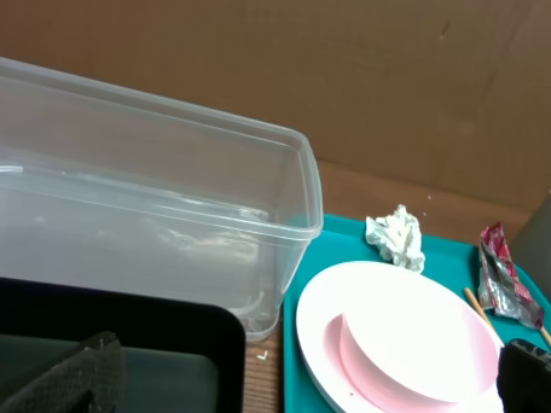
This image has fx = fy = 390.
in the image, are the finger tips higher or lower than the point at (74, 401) The finger tips are higher in the image.
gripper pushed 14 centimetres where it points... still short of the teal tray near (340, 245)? yes
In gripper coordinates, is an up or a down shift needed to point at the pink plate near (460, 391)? It's down in the gripper's frame.
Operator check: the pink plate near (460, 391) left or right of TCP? Easy: right.
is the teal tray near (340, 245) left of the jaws no
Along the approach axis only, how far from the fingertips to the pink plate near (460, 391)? I'd say 114 millimetres.
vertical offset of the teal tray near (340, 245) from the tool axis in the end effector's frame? It's 149 millimetres down.
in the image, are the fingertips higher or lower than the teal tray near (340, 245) In the image, the fingertips appear lower than the teal tray near (340, 245).
